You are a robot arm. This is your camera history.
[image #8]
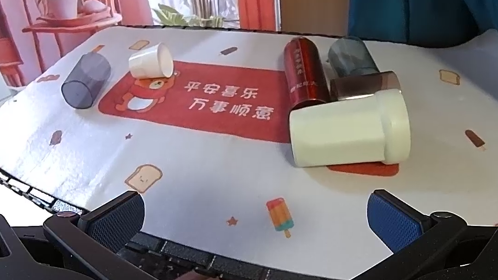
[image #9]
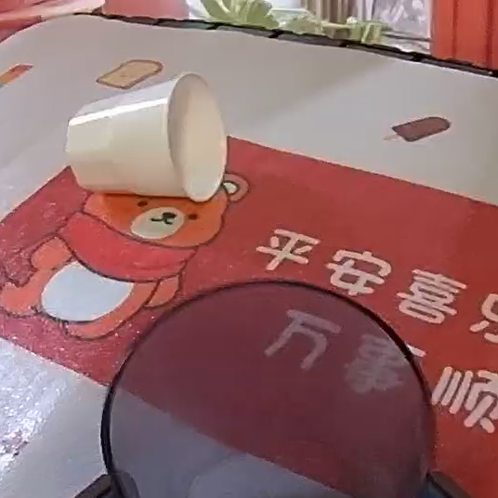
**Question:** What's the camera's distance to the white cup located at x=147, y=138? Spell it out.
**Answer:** Three hundred twenty-one millimetres

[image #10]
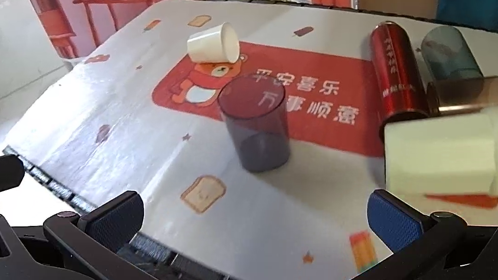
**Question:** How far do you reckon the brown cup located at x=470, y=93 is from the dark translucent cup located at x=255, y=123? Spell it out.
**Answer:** Two hundred forty-four millimetres

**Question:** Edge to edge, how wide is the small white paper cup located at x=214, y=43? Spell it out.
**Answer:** Fifty-seven millimetres

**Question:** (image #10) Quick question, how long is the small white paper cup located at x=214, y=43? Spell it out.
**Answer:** Eighty-five millimetres

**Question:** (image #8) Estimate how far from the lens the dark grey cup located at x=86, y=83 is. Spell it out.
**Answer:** Five hundred forty-one millimetres

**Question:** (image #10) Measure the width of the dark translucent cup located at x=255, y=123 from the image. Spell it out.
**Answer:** Sixty-one millimetres

